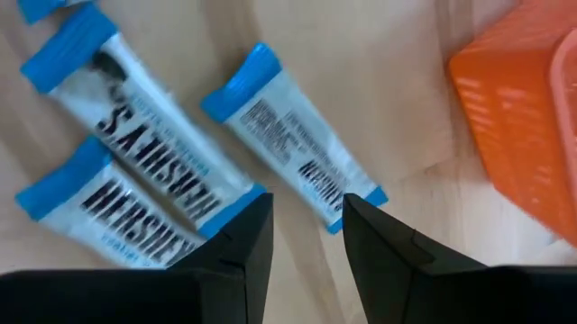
1. To get my fingers lined up with the blue-and-white bar near [288, 157], which way and how far do I move sideways (cm)?
About 1 cm left, I think.
2. Distance from the jaw tips to the blue-and-white bar near [288, 157] along the approach axis (cm)?
The blue-and-white bar near [288, 157] is 2 cm ahead.
